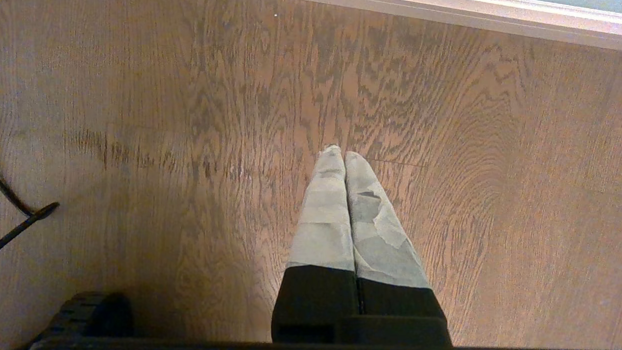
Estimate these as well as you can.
Estimate the distance that separates the point at (176, 314) and the point at (225, 287).
a. 6.0 centimeters
b. 10.9 centimeters
b.
Estimate the distance that separates the point at (509, 23) and the point at (226, 38).
a. 42.4 centimeters
b. 13.4 centimeters
c. 28.9 centimeters
d. 19.7 centimeters
a.
Estimate the distance that separates the point at (162, 216) and the point at (154, 309).
a. 18.0 centimeters
b. 37.9 centimeters
c. 12.4 centimeters
d. 26.2 centimeters
a.
Need depth of the point at (226, 38) from the camera.
a. 49.7 centimeters
b. 25.9 centimeters
a.
The point at (1, 263) or the point at (509, 23): which one is nearer the camera?
a. the point at (1, 263)
b. the point at (509, 23)
b.
How much distance separates the camera from the point at (154, 309)?
a. 13.9 centimeters
b. 28.4 centimeters
c. 58.1 centimeters
d. 118.7 centimeters
c.
